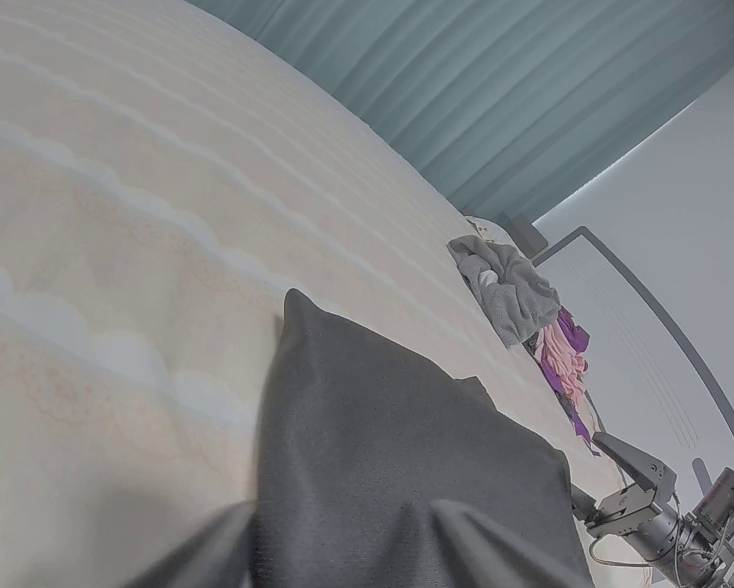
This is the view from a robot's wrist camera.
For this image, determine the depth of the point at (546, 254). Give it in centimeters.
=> Roughly 147.5 centimeters from the viewpoint.
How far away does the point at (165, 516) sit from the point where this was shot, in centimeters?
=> Approximately 5.6 centimeters.
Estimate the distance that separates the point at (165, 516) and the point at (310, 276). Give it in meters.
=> Close to 0.141 meters.
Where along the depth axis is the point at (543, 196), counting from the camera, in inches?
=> I'd estimate 65.9 inches.
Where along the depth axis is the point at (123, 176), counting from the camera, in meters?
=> Around 0.122 meters.
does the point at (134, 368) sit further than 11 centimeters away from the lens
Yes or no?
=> no
